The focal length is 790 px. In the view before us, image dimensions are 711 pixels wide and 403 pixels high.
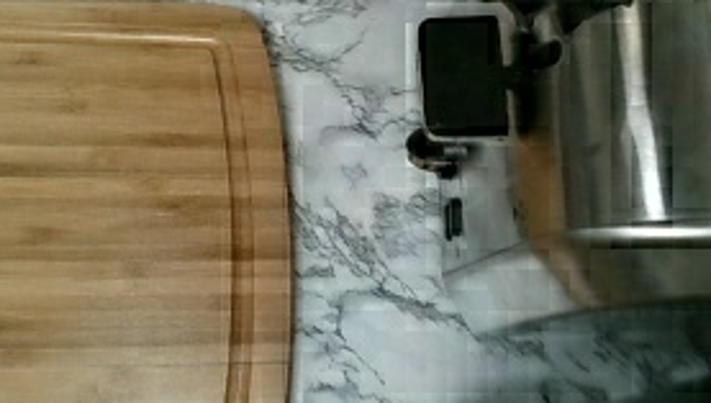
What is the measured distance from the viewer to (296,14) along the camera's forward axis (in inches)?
15.88

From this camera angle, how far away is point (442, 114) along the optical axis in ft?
0.78

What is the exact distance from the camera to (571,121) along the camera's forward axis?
0.745 ft

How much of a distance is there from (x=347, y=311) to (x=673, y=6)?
0.713ft

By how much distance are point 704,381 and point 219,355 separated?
0.23 m

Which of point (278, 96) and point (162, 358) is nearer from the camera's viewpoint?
point (162, 358)

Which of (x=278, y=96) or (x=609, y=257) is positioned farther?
(x=278, y=96)

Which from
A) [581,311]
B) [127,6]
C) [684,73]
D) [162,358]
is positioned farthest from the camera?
[127,6]

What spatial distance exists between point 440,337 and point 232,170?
0.12 meters

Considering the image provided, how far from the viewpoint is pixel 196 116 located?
14.61 inches

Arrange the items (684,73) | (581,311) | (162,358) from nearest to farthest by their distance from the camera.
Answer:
1. (684,73)
2. (581,311)
3. (162,358)

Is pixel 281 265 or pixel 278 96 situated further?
pixel 278 96

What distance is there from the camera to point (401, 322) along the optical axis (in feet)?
1.24

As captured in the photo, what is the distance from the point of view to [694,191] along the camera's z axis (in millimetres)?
209

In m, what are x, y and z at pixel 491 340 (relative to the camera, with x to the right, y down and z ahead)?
(0.065, 0.066, 0.380)

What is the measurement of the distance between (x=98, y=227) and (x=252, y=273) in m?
0.07

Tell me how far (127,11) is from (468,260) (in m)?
0.20

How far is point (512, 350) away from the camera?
38.0 centimetres

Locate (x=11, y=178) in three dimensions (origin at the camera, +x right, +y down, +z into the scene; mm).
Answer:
(-150, -11, 359)

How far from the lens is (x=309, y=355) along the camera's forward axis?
0.37 meters

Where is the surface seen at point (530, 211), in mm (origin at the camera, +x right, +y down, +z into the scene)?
(54, 3, 241)

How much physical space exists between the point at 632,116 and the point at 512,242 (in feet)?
0.20

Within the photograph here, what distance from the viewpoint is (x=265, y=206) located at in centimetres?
36.6
